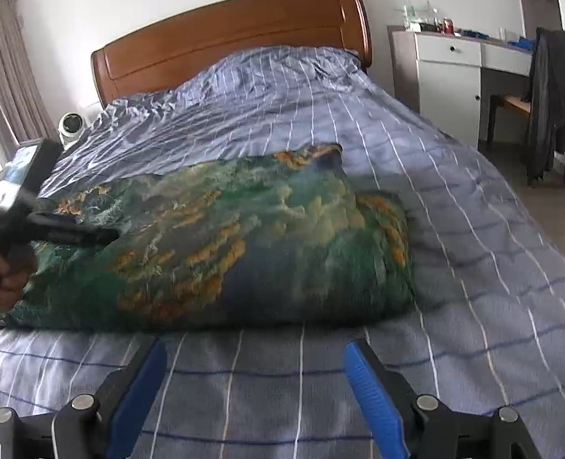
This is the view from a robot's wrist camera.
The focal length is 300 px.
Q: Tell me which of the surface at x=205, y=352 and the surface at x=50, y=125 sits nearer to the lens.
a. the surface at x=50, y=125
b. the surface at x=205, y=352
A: b
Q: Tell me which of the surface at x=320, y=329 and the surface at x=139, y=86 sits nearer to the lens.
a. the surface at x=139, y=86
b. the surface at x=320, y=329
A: b
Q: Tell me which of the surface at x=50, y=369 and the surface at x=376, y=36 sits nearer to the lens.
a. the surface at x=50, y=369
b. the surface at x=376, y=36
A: a
